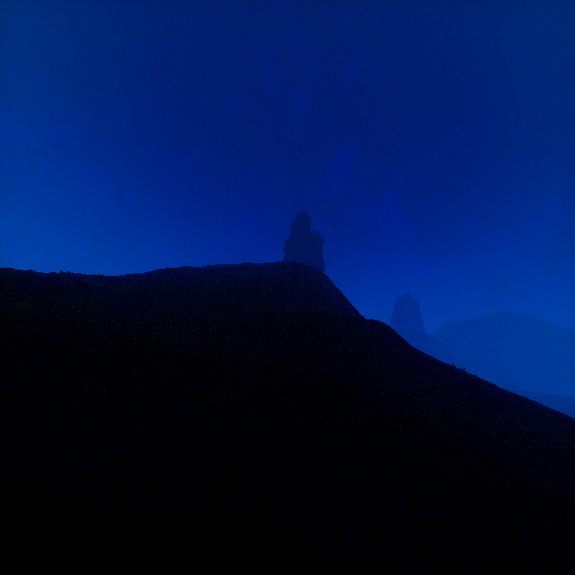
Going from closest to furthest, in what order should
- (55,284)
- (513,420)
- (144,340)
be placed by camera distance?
(144,340), (513,420), (55,284)

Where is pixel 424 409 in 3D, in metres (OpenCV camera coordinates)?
(10.19, 9.06, 21.39)

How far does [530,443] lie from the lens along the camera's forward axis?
18.3 metres

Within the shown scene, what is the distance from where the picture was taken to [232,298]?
31.2m

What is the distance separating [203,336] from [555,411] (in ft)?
102

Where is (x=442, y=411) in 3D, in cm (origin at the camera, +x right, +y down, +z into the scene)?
(1036, 832, 1922)

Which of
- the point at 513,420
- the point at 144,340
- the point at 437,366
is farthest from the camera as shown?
the point at 437,366

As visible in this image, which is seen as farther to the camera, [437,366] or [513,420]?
[437,366]

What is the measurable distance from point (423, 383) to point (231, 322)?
17.5m

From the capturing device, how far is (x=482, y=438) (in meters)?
17.1

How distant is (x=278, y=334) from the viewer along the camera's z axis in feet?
74.6

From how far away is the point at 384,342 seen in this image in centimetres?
2717

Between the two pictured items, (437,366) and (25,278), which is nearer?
(25,278)

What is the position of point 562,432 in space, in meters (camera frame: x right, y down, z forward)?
(21.03, 11.08, 21.95)

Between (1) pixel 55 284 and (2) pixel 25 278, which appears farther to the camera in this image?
(1) pixel 55 284

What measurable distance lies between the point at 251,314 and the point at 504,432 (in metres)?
20.9

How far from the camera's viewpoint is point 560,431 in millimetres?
22031

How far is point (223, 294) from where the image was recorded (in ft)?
106

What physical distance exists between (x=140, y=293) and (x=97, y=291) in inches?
156

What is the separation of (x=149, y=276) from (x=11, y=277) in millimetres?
16180

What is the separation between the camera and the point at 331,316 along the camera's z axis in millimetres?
27438

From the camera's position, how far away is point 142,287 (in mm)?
33188

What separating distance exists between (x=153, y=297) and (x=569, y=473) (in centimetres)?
3330
